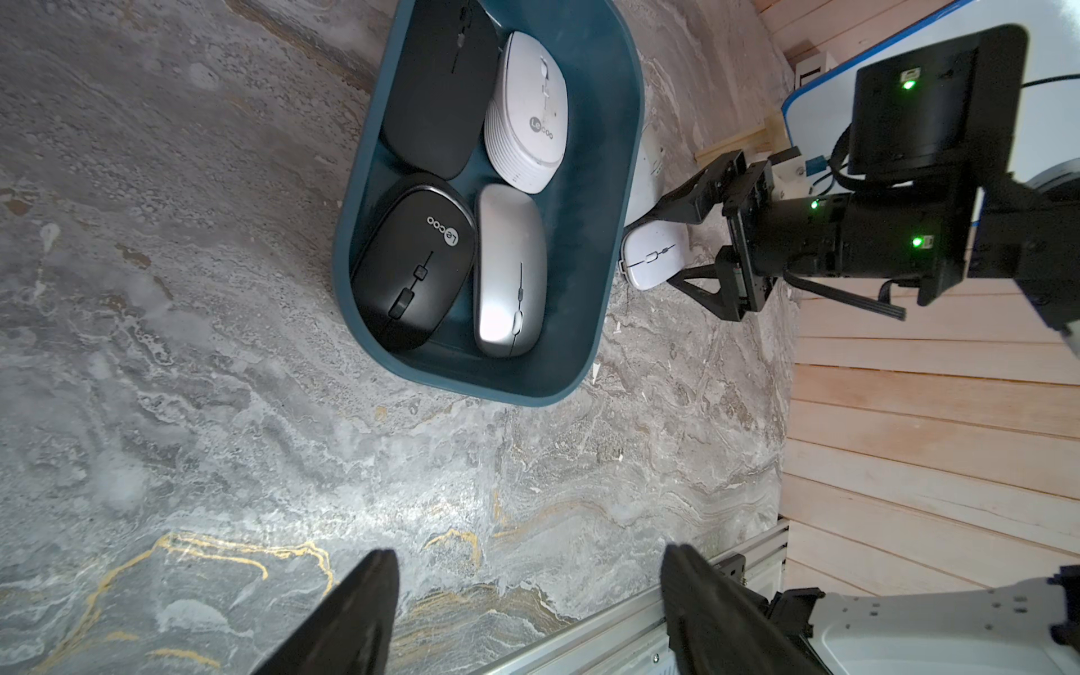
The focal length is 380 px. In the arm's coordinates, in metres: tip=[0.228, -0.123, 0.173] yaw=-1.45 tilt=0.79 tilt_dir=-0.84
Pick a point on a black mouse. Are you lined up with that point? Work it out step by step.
Black mouse: at (414, 265)
Spot straight below the gripper: (355, 428)
Error right in the picture ≈ 0.023 m
Error up in the picture ≈ 0.085 m
Picture right, in the arm's axes = (cos(yaw), sin(yaw)) = (cos(-1.45), sin(-1.45)) = (0.121, -0.993)
Picture up, in the arm's axes = (-sin(yaw), cos(yaw)) = (0.993, 0.121)
Move = error right × picture right + error up × picture up = 0.023 × (0.121, -0.993) + 0.085 × (0.993, 0.121) = (0.087, -0.013) m
Target = tip + move = (0.228, -0.123) + (0.087, -0.013) = (0.315, -0.136) m
Distance to move = √(0.087² + (-0.013)²) = 0.088 m
Lined up (within 0.02 m)? 0.088 ≥ 0.02, so no
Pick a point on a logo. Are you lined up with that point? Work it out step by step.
Logo: at (448, 230)
Spot straight below the gripper: (355, 428)
Error right in the picture ≈ 0.042 m
Error up in the picture ≈ 0.105 m
Picture right, in the arm's axes = (cos(yaw), sin(yaw)) = (cos(-1.45), sin(-1.45)) = (0.121, -0.993)
Picture up, in the arm's axes = (-sin(yaw), cos(yaw)) = (0.993, 0.121)
Move = error right × picture right + error up × picture up = 0.042 × (0.121, -0.993) + 0.105 × (0.993, 0.121) = (0.109, -0.029) m
Target = tip + move = (0.228, -0.123) + (0.109, -0.029) = (0.337, -0.152) m
Distance to move = √(0.109² + (-0.029)²) = 0.113 m
Lined up (within 0.02 m)? 0.113 ≥ 0.02, so no
